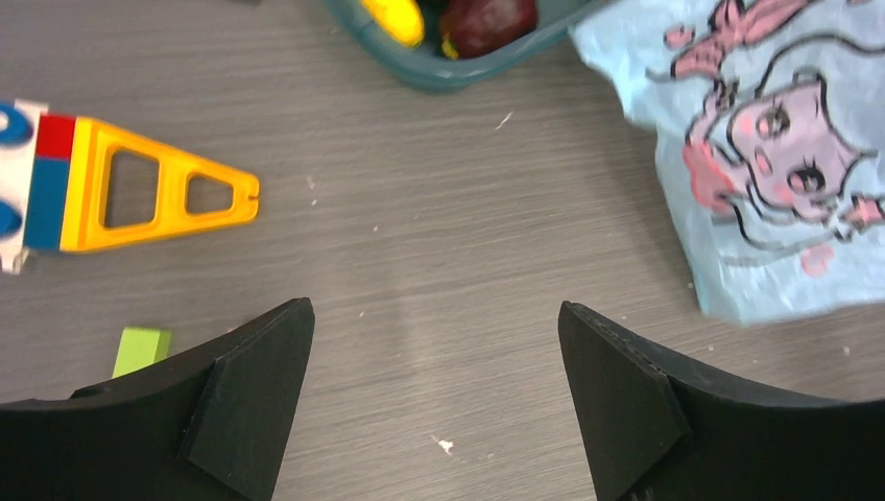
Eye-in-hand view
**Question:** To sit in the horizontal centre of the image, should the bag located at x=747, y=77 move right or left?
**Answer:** left

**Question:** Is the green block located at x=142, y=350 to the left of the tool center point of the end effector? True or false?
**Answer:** True

